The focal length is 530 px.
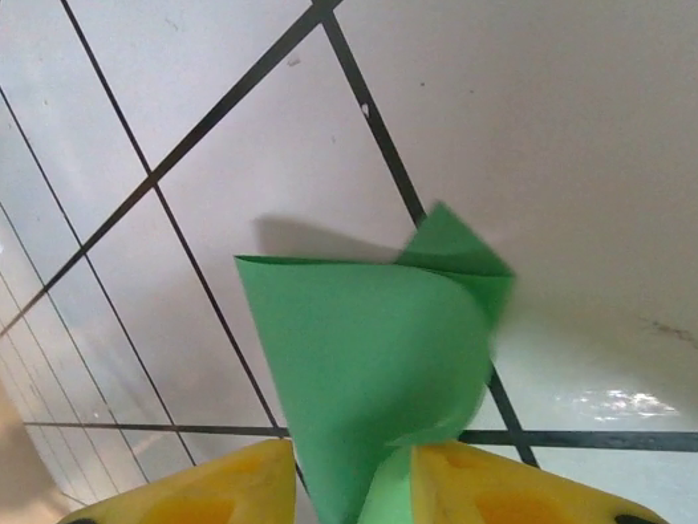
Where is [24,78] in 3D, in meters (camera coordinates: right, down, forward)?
(-0.140, -0.079, 0.223)

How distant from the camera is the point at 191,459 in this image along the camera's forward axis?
0.265 m

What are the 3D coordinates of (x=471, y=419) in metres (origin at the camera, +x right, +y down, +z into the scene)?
(0.029, 0.037, 0.122)

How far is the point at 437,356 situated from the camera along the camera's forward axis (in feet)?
0.388

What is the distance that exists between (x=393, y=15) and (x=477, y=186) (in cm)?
3.5

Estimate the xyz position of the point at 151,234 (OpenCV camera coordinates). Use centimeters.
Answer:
(-7.5, -1.0, 19.7)

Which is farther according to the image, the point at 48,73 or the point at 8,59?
the point at 8,59

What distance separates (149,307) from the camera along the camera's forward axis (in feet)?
0.740

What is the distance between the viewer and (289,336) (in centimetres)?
15.0

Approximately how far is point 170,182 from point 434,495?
5.43 inches

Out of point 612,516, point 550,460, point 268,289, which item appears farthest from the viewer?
point 268,289

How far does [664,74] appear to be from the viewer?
0.073 meters

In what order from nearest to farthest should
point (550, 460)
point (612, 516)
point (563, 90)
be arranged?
1. point (612, 516)
2. point (563, 90)
3. point (550, 460)

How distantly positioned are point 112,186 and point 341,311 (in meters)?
0.123

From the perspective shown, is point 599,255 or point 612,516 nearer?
point 612,516

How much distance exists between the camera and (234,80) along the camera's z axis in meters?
0.133

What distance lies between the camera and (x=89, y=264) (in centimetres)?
25.6

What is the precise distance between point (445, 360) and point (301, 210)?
0.051 m

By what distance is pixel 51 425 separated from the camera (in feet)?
1.671

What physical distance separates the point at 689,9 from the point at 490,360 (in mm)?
70

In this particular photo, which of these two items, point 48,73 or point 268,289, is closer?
point 268,289

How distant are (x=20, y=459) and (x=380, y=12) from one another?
79.5 centimetres

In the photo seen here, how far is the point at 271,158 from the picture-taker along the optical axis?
13.5 cm
